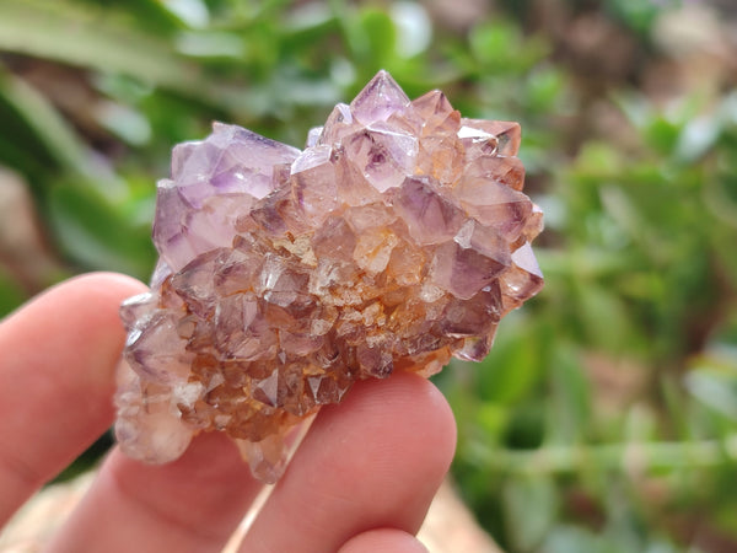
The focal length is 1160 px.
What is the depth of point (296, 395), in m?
0.133
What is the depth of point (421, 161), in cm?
13.2
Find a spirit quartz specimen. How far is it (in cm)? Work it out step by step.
Location: (322, 270)
Edges: (116, 400), (517, 145)
Size in the image = √((517 − 116)² + (400 − 145)²) = 475 px
True size ≈ 5.4 cm
Distance from the camera = focal length × true size ÷ size in the image = 1160 × 5.4 ÷ 475 = 13.2 cm
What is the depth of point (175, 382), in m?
0.138
